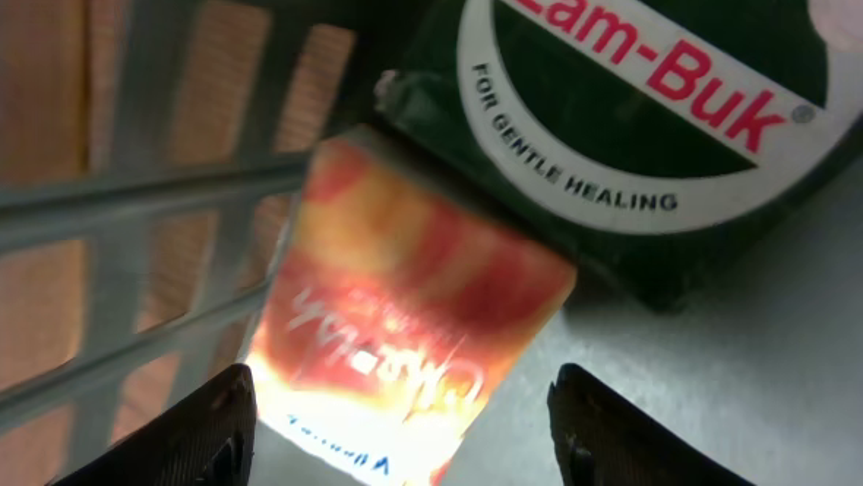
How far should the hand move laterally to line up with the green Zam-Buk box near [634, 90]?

3.5 centimetres right

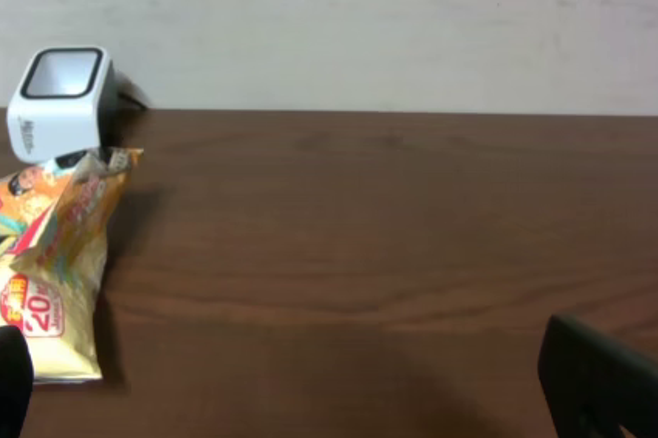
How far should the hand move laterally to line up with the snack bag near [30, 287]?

13.0 centimetres left

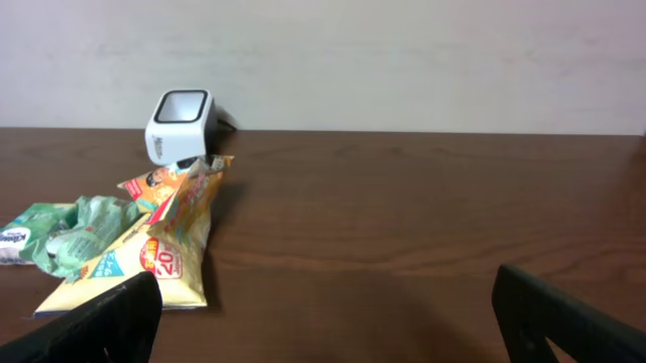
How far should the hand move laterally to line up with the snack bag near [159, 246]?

13.0 centimetres left

